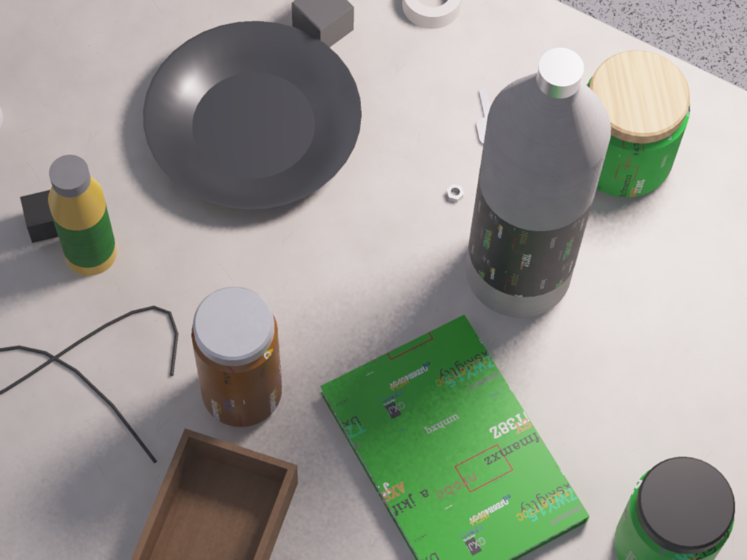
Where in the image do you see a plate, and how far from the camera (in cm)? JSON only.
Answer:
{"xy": [252, 114], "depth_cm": 154.1}

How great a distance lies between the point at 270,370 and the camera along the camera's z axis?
134.7 centimetres

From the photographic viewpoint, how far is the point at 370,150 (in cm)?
153.3

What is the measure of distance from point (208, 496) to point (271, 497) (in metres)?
0.048

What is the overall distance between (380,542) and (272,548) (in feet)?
0.272

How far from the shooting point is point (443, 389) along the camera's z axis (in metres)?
1.424

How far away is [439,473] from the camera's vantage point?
54.86 inches

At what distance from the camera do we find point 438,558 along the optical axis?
136.4 cm

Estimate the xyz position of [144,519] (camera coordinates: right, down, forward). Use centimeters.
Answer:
(-17.7, 18.4, 138.9)

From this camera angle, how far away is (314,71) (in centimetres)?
155.0

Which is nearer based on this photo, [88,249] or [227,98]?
[88,249]

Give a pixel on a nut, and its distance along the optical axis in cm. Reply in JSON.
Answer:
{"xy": [457, 189], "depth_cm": 151.4}

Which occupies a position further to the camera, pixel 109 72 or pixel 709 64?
pixel 709 64

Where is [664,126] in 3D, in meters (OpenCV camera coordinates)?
(0.231, -0.122, 1.428)

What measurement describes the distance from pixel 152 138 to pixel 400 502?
1.231 ft

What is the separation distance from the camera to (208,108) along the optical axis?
5.062ft

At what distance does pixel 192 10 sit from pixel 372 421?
422 mm

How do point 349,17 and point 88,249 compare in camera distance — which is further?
point 349,17

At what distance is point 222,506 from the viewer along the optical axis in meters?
1.392
